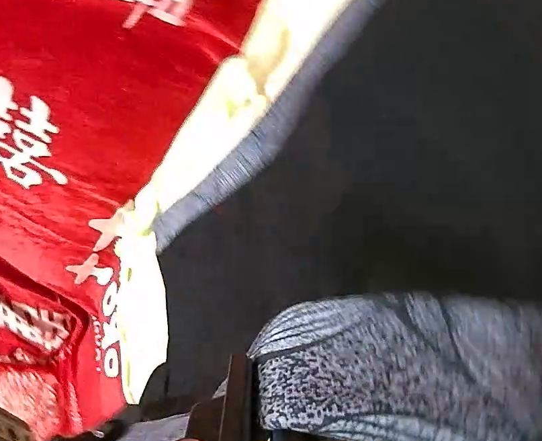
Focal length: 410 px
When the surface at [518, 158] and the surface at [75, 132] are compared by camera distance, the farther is the surface at [75, 132].
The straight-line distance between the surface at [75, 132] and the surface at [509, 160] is 20.2 inches.
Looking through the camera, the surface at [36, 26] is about 15.1 inches away.
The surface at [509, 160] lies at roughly 7.4 inches from the camera.
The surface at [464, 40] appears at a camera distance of 8.2 inches.
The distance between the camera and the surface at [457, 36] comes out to 8.4 inches.
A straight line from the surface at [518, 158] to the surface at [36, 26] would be 18.9 inches long.
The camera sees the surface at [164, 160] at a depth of 22.1 inches.
